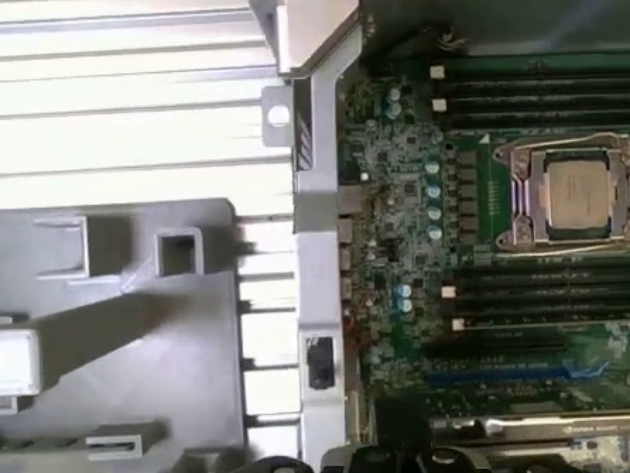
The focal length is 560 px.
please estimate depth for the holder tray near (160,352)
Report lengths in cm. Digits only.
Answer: 38.0
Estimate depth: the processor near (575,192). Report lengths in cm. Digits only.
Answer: 34.1
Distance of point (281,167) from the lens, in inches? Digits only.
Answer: 15.0
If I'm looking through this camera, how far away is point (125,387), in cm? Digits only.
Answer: 38.1
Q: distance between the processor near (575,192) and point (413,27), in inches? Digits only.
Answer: 5.8
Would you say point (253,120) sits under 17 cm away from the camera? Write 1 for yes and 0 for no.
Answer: 0
